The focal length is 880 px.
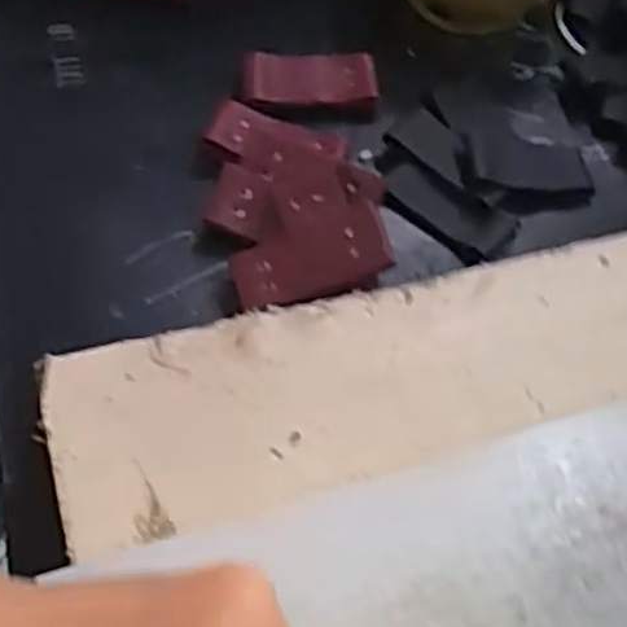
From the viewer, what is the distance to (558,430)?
0.965 feet

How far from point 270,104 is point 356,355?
0.148 m

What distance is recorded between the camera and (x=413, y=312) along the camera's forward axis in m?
0.338

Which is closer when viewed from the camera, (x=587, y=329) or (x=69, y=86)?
(x=587, y=329)

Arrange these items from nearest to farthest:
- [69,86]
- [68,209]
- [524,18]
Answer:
[68,209]
[69,86]
[524,18]

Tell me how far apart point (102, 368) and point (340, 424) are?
0.086m

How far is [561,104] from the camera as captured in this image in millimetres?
445

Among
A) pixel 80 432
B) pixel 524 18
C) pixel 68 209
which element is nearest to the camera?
pixel 80 432

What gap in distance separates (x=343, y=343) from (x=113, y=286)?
10.1cm

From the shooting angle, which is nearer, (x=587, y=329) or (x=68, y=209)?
(x=587, y=329)

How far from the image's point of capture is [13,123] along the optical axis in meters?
0.407

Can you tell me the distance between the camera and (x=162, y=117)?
1.339 feet

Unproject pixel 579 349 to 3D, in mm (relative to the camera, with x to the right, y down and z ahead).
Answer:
(99, 14, 336)

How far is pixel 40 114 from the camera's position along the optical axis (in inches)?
16.16

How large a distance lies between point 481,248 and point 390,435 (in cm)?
11.7

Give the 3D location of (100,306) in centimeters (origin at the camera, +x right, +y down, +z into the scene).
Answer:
(-8.6, -0.3, 35.1)

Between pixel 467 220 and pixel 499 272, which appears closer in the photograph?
pixel 499 272

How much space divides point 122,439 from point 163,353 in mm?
36

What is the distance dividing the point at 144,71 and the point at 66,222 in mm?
95

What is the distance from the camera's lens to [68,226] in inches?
14.81

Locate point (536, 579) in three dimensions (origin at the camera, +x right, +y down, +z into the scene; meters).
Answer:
(0.067, 0.080, 0.264)

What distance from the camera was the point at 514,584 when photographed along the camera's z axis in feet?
0.860

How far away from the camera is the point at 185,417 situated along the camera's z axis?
1.005ft
